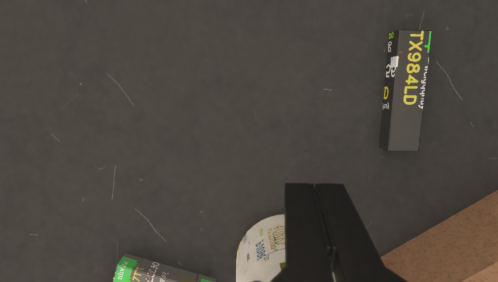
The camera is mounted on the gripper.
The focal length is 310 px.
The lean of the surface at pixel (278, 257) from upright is 0°.
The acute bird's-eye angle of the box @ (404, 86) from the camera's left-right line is 89°.
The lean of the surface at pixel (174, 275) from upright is 0°.
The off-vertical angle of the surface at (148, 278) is 89°.
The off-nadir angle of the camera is 10°.
